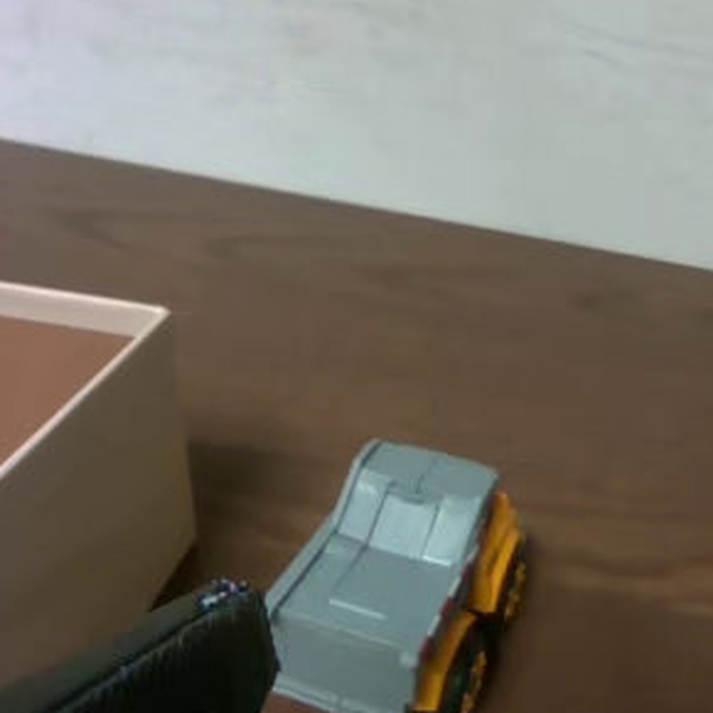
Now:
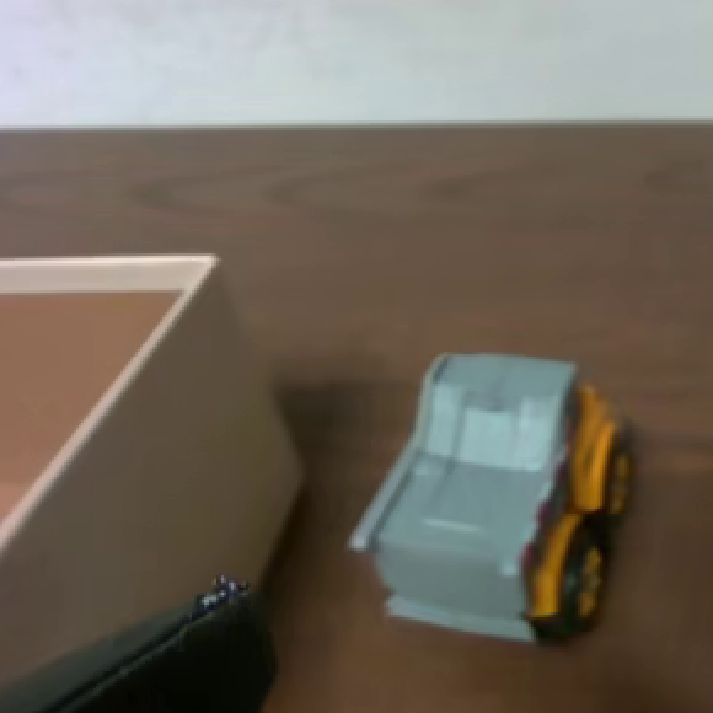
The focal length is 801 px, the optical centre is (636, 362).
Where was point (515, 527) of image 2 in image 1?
[420, 618]
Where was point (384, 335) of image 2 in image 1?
[303, 407]
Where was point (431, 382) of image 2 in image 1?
[359, 465]
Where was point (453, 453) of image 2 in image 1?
[368, 537]
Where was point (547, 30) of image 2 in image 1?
[510, 148]
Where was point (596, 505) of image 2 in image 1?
[491, 608]
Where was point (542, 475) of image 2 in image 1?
[452, 572]
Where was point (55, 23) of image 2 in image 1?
[24, 41]
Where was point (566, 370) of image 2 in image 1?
[489, 474]
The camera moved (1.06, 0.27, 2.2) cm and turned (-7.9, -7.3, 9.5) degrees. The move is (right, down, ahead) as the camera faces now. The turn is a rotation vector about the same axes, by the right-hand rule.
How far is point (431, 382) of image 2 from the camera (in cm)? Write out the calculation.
Same point in image 1: (359, 465)
Lens distortion: small
Corrected for the turn = (359, 465) rotated by (7.9, 7.3, -9.5) degrees = (482, 387)
Parallax in x = 482 - 431 = 51 px
Pixels from centre = 482 - 636 = -154 px
Depth = (focal length × move right - pixels from centre × move ahead) / parallax = (801 × 1.06 - (-154) × 2.2) / 51 = (849.06 - (-338.8)) / 51 = 1187.86 / 51 = 23.3 cm
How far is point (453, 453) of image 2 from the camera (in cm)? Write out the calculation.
Same point in image 1: (368, 537)
Lens distortion: small
Corrected for the turn = (368, 537) rotated by (7.9, 7.3, -9.5) degrees = (503, 452)
Parallax in x = 503 - 453 = 50 px
Pixels from centre = 503 - 636 = -133 px
Depth = (focal length × move right - pixels from centre × move ahead) / parallax = (801 × 1.06 - (-133) × 2.2) / 50 = (849.06 - (-292.6)) / 50 = 1141.66 / 50 = 22.8 cm
